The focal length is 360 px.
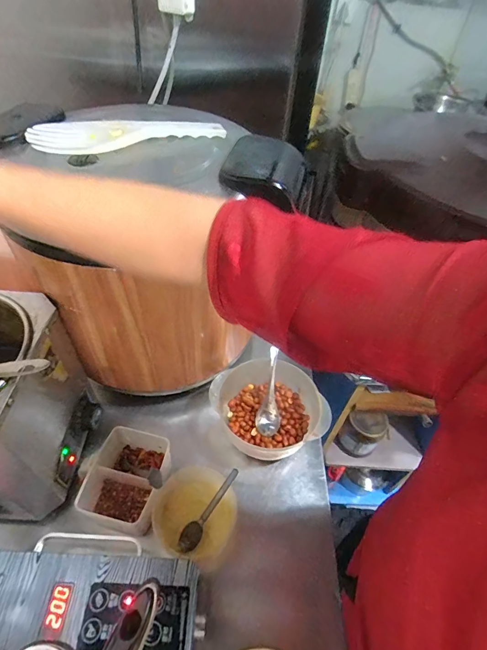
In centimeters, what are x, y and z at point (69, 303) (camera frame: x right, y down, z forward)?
(-21.9, -2.7, 44.7)

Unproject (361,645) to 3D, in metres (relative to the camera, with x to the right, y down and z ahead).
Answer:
(0.115, 0.311, 0.346)

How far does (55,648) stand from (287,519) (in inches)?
12.39

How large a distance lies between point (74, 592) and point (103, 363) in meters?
0.278

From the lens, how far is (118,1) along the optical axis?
604mm

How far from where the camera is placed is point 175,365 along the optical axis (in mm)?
546

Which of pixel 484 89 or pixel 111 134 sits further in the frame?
pixel 484 89

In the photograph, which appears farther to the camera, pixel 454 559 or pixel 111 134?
pixel 111 134

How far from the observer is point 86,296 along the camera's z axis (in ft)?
1.405

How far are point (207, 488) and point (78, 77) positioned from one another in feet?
2.647

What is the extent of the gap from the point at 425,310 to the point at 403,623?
21.6 centimetres

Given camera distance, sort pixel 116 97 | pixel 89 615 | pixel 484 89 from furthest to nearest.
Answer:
pixel 484 89, pixel 116 97, pixel 89 615

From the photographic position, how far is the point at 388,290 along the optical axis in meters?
0.214

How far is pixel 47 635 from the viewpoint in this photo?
0.380m

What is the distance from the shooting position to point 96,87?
2.369 feet

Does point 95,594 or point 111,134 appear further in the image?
point 111,134

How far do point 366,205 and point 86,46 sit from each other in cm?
60.7

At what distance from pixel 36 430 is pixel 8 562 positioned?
0.624 feet

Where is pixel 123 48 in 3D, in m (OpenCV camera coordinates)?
(-0.222, -0.512, 0.657)

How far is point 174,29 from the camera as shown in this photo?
1.995ft

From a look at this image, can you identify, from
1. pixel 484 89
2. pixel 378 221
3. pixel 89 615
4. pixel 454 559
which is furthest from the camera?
pixel 484 89

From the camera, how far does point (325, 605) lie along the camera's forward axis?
0.484 metres

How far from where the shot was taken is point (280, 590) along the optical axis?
486 mm
